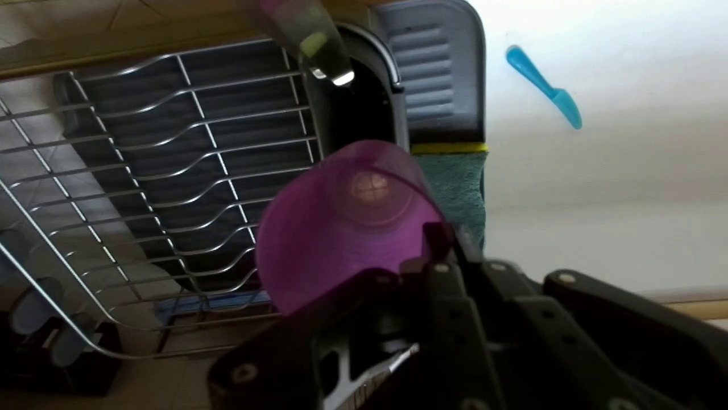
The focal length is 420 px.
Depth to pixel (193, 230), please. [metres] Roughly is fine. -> It's roughly 0.45 meters from the lens.
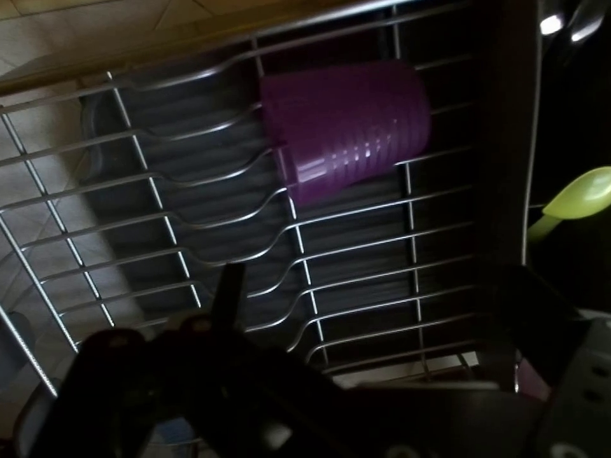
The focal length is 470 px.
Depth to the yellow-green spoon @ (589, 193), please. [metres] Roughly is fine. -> It's roughly 0.23 meters from the lens.
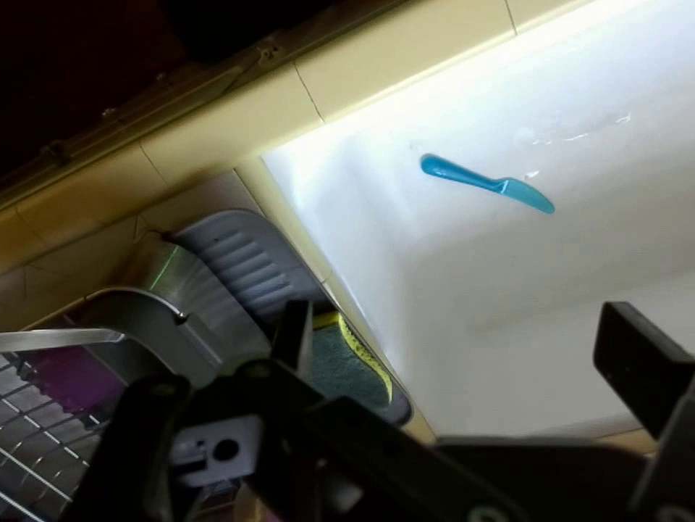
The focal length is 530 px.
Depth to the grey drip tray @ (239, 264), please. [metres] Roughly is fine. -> It's roughly 0.47 meters from the lens.
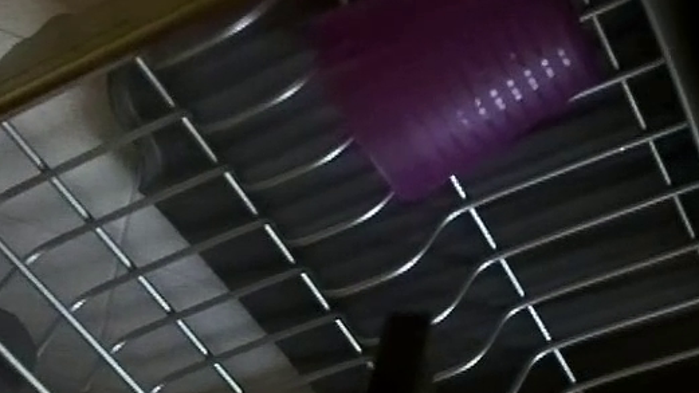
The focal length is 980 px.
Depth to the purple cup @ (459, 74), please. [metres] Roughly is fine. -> It's roughly 0.33 meters from the lens.
